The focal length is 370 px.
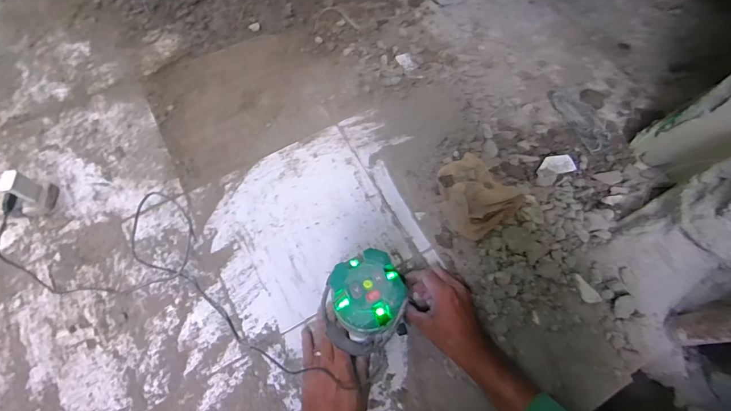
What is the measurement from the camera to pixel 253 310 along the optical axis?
1.972ft

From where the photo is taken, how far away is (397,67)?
30.79 inches

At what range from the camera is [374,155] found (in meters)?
0.706

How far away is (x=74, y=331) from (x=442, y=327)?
566 millimetres

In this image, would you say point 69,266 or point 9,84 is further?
point 9,84

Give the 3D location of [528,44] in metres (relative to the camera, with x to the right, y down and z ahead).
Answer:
(0.385, -0.379, 0.849)

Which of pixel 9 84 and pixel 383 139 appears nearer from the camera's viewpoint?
pixel 383 139

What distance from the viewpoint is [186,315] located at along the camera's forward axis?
0.601 metres

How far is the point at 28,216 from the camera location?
25.91 inches

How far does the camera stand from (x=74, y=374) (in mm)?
574

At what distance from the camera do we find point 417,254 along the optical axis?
634mm

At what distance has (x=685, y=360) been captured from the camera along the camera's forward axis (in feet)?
2.036

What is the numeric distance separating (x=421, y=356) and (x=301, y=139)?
1.455ft

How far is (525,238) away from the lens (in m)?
0.622

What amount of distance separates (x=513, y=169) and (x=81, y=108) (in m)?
0.871

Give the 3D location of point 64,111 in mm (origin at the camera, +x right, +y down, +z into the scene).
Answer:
(-614, -193, 766)

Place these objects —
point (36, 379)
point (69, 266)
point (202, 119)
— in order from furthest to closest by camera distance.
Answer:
point (202, 119), point (69, 266), point (36, 379)

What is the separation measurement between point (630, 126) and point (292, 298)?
2.490 ft

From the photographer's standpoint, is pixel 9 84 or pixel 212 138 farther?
pixel 9 84

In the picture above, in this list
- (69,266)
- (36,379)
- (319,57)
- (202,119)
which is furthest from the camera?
(319,57)

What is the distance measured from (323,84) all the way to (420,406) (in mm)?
620

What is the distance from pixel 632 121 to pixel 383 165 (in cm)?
54.7

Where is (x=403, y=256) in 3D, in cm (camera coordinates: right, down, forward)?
(6.5, 8.6, 63.4)
